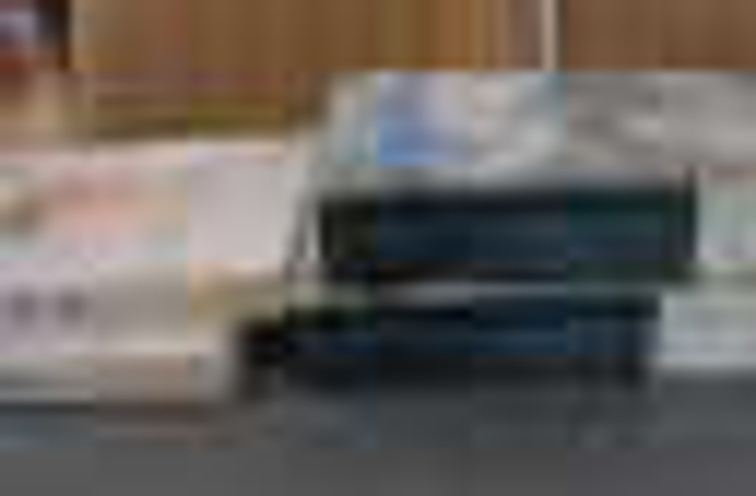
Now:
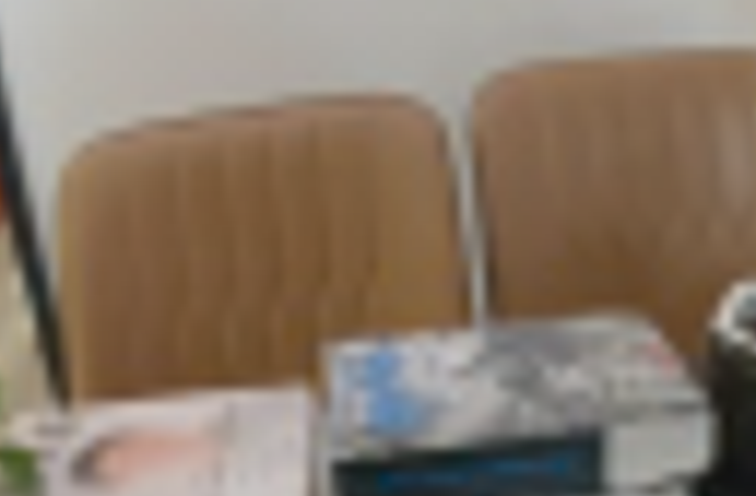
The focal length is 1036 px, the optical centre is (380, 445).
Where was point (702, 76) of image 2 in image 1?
out of view
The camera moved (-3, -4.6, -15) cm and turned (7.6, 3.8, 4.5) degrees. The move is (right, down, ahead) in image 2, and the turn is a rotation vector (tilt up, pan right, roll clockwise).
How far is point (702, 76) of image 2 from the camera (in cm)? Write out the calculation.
Match in image 1: out of view, so can't triangulate
Depth ~ 107.4 cm
